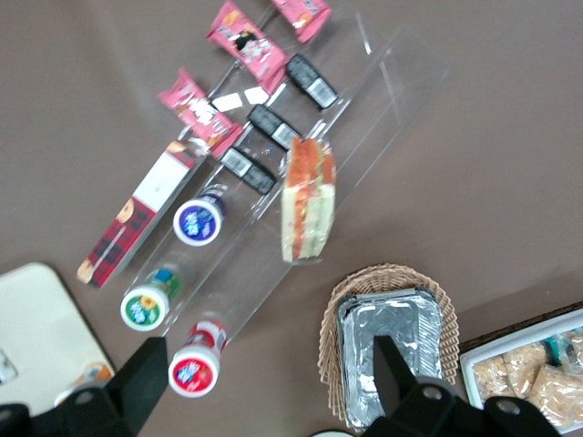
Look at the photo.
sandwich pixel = (306,201)
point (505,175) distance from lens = 594 millimetres.
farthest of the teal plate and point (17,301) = Not in frame.
